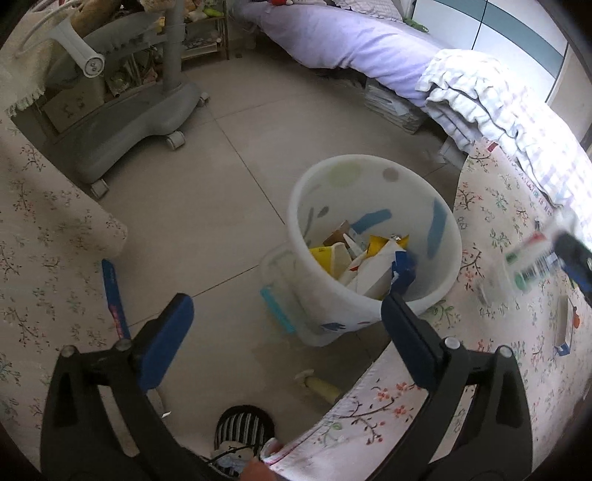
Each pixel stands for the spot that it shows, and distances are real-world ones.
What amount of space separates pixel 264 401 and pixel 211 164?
0.627 m

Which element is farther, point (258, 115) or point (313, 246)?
point (258, 115)

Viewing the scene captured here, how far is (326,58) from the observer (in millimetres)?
698

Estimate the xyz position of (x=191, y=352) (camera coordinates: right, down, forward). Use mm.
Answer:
(-196, 244, 392)

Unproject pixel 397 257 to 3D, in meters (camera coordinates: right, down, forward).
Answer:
(0.119, 0.026, 0.223)

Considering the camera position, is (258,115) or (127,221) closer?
(127,221)

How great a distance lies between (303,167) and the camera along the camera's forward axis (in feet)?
2.109

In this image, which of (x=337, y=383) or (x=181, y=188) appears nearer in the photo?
(x=337, y=383)

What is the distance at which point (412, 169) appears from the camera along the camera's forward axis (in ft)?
2.242

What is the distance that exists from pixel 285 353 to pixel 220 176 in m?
0.486

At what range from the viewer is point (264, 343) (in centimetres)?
41.4

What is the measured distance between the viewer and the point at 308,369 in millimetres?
391

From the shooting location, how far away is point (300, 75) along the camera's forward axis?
3.227 ft

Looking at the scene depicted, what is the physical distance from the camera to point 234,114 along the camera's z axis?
2.530 ft

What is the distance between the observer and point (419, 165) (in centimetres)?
69.9

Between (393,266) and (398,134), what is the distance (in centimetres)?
77.7

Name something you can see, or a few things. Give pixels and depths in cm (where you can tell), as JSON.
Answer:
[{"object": "blue cardboard snack box", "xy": [403, 268], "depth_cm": 21.4}, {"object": "round white plastic waste bin", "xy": [374, 296]}, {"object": "grey tiled floor", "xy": [192, 207], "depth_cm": 55.7}]

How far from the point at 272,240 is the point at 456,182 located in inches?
28.57
